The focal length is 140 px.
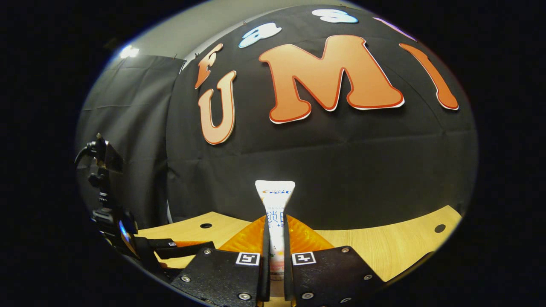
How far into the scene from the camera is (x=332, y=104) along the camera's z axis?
0.266m

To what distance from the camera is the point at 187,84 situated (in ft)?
2.017

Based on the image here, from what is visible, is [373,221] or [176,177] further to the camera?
[176,177]

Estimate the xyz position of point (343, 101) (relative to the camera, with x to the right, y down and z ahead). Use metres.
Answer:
(0.150, -0.143, 0.254)

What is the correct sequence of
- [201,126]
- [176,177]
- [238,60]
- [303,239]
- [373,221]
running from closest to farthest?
[303,239]
[373,221]
[238,60]
[201,126]
[176,177]

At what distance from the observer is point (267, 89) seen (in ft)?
1.129

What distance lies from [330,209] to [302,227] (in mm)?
250

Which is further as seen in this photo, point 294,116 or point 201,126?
point 201,126

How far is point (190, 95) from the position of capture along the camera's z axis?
2.004 ft

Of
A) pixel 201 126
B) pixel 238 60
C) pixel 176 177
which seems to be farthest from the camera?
pixel 176 177

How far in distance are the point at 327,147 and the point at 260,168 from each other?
0.666 ft

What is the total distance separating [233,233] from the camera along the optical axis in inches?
15.04

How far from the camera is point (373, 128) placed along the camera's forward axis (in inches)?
9.08

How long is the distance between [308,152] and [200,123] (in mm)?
523

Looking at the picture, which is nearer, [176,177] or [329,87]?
[329,87]

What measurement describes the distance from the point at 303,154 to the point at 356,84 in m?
0.235

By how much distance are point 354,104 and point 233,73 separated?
435 mm

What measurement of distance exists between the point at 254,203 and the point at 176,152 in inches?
21.56

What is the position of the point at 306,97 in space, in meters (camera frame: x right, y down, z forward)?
(0.075, -0.163, 0.294)

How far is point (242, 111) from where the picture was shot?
403 mm

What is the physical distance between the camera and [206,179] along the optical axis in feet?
1.921

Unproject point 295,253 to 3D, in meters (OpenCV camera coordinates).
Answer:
(0.013, 0.067, 0.066)

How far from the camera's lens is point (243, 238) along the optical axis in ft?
0.287
